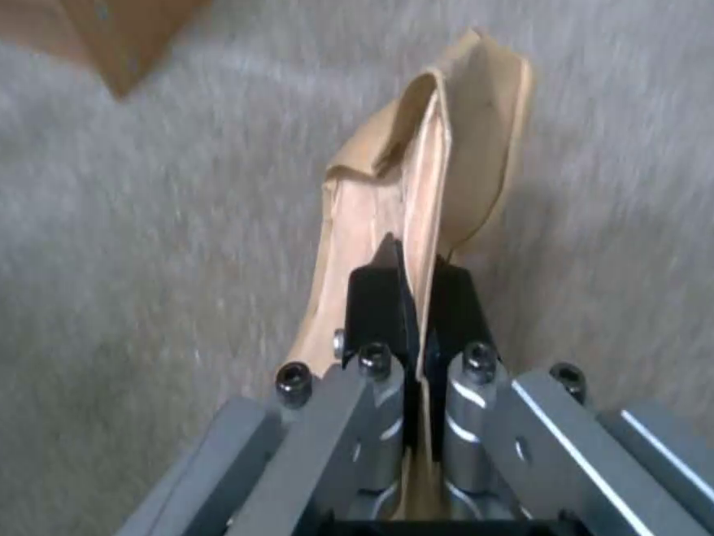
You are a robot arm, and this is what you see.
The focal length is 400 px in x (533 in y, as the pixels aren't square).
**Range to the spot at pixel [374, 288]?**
114 millimetres.

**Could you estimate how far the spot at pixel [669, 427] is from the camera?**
72 millimetres.

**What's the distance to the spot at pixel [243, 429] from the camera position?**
75 millimetres.

